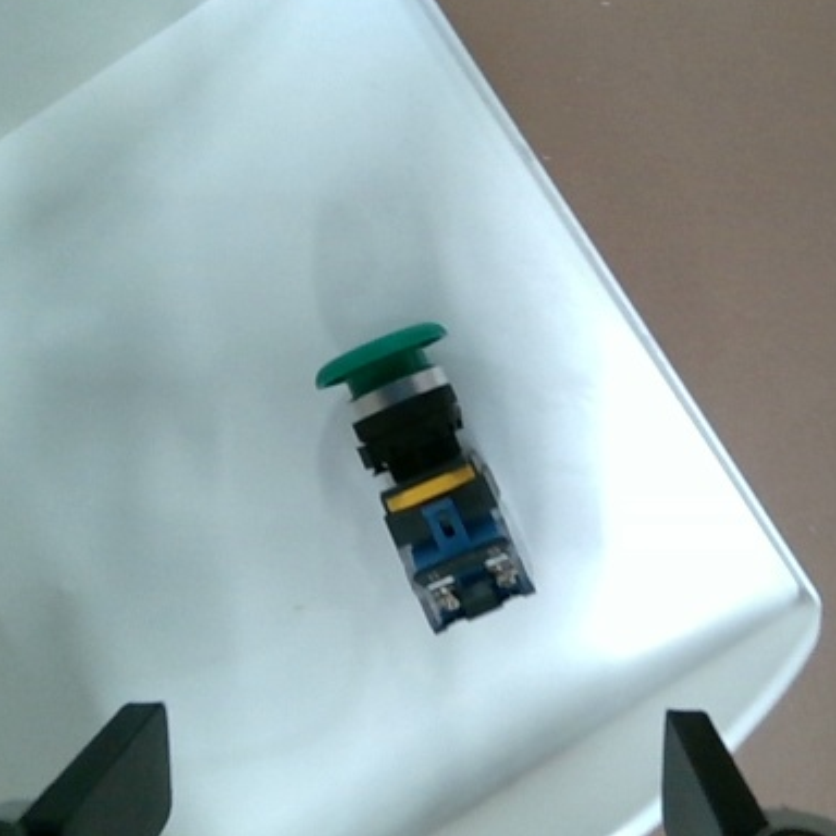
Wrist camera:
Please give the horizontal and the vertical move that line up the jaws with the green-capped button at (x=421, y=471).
0.2 inches to the left, 1.6 inches up
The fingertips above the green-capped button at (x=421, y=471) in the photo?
no
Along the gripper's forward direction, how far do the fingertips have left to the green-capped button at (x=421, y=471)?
2.6 inches
